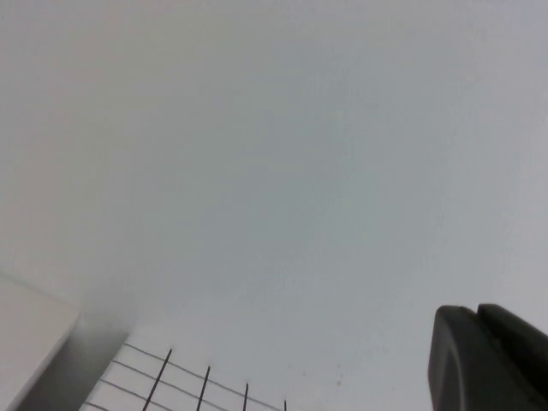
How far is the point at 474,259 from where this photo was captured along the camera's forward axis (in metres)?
0.565

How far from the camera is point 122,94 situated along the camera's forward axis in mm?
520

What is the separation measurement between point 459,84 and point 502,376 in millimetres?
483

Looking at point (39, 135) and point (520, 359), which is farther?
point (39, 135)

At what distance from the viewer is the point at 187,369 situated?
59.6cm

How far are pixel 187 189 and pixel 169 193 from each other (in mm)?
20

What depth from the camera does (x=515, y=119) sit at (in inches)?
20.59

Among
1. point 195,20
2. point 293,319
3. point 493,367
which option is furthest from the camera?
point 293,319

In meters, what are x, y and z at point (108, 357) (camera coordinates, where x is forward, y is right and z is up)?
(0.612, -0.191, -0.171)

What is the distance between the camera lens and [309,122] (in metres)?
0.529

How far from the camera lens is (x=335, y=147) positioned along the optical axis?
536mm

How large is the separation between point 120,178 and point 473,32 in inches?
14.98

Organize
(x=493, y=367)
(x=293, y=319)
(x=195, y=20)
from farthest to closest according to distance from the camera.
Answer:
(x=293, y=319) → (x=195, y=20) → (x=493, y=367)

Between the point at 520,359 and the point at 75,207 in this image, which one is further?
the point at 75,207

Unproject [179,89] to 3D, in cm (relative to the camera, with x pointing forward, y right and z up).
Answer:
(51.8, -9.1, 12.3)

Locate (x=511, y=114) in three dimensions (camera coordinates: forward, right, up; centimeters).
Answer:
(52.1, 24.1, 9.8)

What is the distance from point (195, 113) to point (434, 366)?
449mm

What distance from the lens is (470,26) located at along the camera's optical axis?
496 millimetres

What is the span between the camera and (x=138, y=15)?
495 mm

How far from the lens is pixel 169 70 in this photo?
512 millimetres

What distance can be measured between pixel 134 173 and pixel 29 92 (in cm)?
12.7

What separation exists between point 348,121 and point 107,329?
14.19 inches

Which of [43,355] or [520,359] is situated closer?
[520,359]
